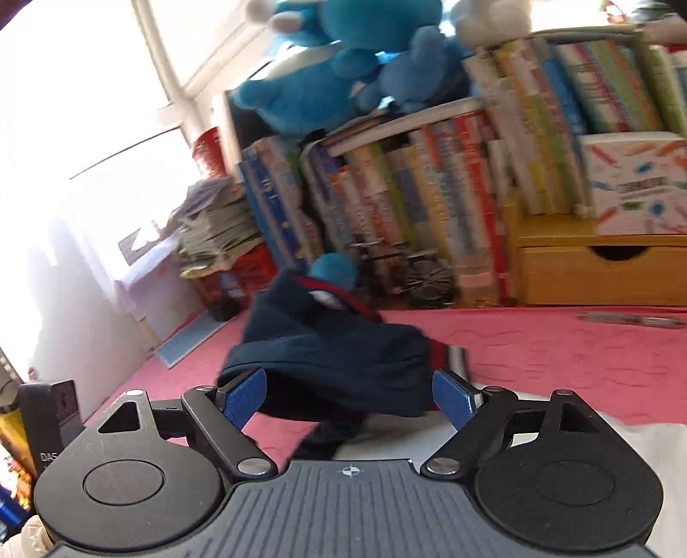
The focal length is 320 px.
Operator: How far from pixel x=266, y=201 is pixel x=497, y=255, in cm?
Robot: ~33.6 cm
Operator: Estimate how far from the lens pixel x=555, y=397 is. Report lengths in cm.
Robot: ~8.0 cm
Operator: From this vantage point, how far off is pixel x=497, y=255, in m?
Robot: ~0.332 m
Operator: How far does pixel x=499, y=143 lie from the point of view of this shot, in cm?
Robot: ~30.3 cm
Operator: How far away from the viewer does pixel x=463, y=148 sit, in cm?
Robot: ~28.8 cm
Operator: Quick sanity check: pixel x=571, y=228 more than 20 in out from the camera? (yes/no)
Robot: no
